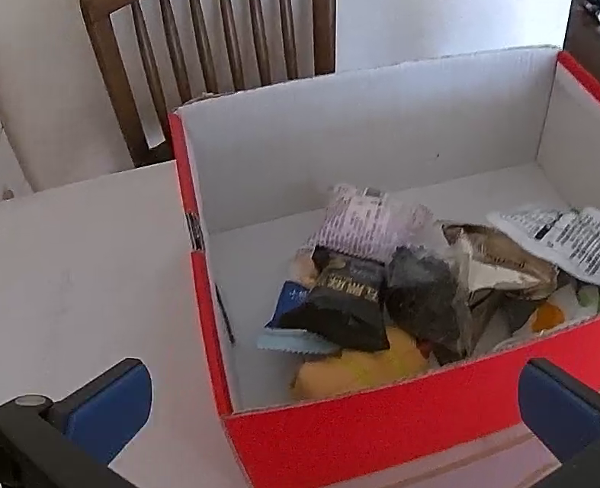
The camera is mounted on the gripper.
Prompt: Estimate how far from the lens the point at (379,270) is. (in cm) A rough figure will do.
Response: 30 cm

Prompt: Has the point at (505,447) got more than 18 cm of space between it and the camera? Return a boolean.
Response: true

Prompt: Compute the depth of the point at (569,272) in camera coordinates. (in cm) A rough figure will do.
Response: 28 cm

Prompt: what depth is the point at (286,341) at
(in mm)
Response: 301 mm

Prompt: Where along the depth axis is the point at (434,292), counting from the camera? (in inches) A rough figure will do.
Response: 11 in

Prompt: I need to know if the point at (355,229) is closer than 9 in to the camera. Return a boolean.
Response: false

